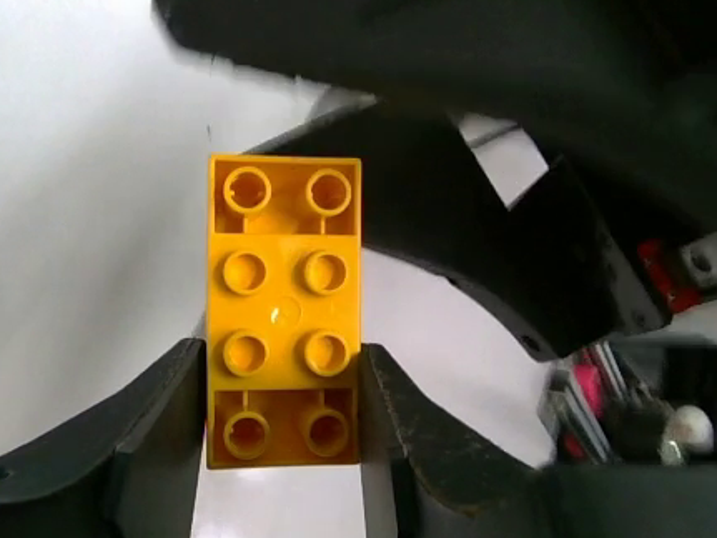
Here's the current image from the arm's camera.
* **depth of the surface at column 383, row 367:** 12.6 centimeters.
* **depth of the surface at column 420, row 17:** 10.9 centimeters.
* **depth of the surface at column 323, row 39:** 10.8 centimeters.
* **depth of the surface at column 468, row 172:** 20.9 centimeters.
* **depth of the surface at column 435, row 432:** 9.2 centimeters.
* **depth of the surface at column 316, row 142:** 20.7 centimeters.
